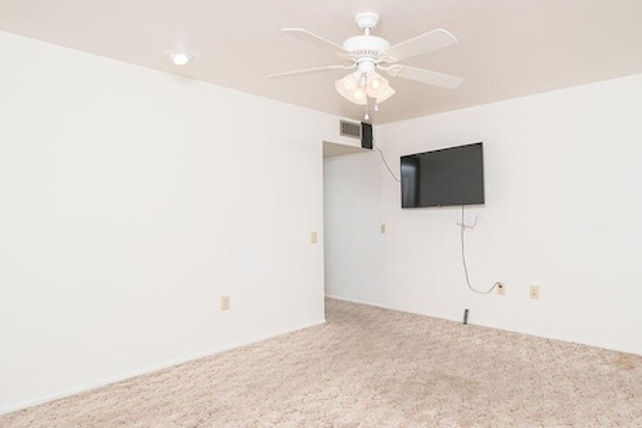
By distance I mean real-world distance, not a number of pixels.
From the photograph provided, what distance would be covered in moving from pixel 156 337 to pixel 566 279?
134 inches

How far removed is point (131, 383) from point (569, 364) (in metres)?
3.16

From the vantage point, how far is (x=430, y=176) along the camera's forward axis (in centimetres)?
444

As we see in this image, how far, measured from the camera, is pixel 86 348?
9.99 ft

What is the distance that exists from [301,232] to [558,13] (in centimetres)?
288

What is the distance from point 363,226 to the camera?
5.38 metres

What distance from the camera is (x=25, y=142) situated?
2859mm

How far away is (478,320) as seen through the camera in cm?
419

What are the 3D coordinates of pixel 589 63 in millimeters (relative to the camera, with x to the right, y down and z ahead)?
(1935, -1080, 3016)

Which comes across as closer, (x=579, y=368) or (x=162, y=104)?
(x=579, y=368)

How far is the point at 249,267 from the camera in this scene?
3966 mm

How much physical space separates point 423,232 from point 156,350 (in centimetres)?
284

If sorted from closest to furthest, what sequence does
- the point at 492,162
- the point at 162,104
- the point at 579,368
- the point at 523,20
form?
the point at 523,20 → the point at 579,368 → the point at 162,104 → the point at 492,162

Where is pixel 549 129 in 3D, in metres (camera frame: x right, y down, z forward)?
(2.03, -0.74, 3.71)

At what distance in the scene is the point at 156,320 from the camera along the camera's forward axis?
3386 millimetres

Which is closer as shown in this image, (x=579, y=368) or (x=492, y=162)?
(x=579, y=368)

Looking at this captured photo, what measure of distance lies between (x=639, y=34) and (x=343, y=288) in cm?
413

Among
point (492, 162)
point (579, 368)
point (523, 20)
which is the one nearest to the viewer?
point (523, 20)

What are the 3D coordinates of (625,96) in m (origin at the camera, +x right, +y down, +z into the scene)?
(2.41, -0.93, 3.27)

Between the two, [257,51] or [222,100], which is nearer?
[257,51]

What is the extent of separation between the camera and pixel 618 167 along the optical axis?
130 inches

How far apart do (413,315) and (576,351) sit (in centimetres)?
176

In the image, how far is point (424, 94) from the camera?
12.7 ft
